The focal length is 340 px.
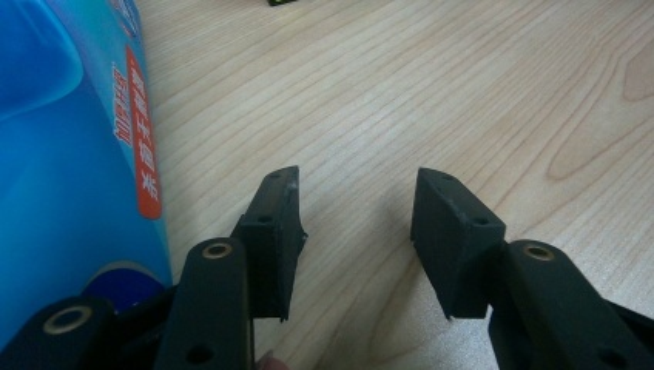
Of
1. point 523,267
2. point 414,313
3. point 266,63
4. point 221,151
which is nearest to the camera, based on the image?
point 523,267

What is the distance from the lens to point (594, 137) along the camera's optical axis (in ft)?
0.42

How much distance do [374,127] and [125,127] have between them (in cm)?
8.3

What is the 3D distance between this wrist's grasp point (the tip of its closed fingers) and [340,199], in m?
0.006

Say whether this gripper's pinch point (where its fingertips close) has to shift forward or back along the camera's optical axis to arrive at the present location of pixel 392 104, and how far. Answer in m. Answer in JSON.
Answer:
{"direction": "forward", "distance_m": 0.022}

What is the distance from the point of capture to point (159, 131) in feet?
0.42

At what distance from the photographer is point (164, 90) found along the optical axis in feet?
0.45

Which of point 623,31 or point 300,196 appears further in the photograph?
point 623,31

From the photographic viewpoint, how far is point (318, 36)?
153 mm

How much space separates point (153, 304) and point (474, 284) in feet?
0.21

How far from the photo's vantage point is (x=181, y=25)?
15.6cm

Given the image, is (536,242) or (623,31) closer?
(536,242)

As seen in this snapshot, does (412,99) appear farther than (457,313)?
Yes

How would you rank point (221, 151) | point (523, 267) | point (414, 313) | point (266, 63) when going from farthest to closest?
1. point (266, 63)
2. point (221, 151)
3. point (414, 313)
4. point (523, 267)

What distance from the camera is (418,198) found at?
90 mm

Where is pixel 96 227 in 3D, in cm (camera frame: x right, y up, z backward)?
(-4.9, -0.9, -7.1)

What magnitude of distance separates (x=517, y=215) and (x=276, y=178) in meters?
0.08

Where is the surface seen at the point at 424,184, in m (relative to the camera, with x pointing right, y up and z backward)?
(0.026, 0.000, -0.087)

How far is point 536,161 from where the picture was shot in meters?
0.12

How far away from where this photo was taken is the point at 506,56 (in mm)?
148

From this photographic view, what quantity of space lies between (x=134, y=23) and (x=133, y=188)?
8.9cm

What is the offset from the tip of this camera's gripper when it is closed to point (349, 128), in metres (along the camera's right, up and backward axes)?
(-0.002, 0.028, -0.016)

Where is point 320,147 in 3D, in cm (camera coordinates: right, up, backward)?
(-0.2, 1.4, -12.4)

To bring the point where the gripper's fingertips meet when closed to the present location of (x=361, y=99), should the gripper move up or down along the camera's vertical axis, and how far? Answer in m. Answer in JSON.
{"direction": "up", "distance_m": 0.041}

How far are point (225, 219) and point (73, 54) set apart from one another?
59mm

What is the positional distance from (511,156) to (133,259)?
12.6 cm

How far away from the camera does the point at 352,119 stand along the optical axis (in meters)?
0.13
